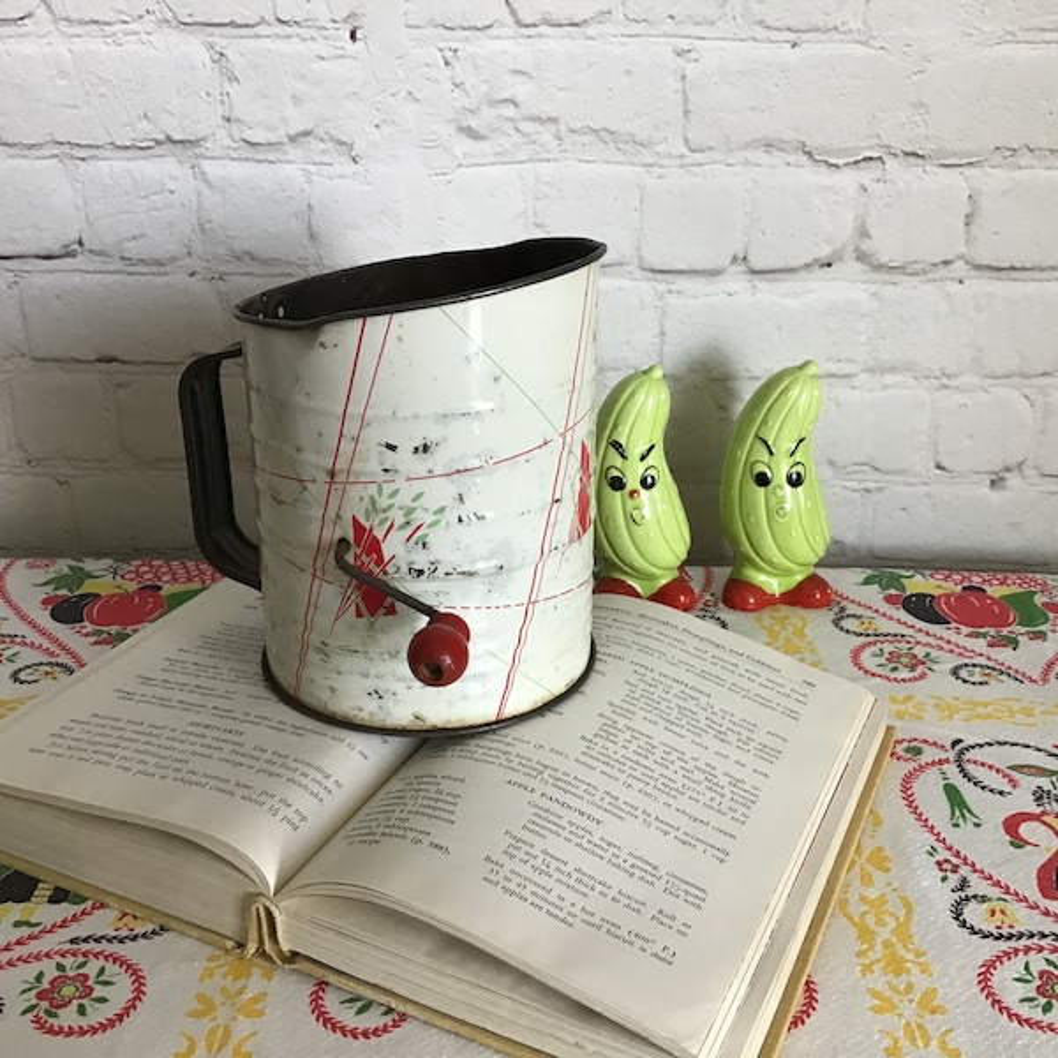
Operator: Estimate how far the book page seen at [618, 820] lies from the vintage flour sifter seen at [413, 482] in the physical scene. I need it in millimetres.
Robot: 132 millimetres
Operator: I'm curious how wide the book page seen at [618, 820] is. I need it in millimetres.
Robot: 148 millimetres
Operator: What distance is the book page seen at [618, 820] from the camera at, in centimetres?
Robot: 59.6 centimetres
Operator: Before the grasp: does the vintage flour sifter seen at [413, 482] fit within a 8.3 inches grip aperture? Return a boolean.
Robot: True
